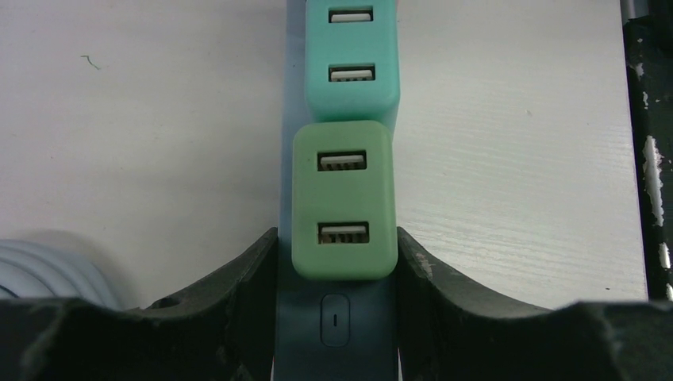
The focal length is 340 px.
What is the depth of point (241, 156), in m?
0.180
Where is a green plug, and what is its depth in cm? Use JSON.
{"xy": [344, 199], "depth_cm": 8.5}
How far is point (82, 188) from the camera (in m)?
0.178
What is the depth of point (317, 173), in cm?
8.7
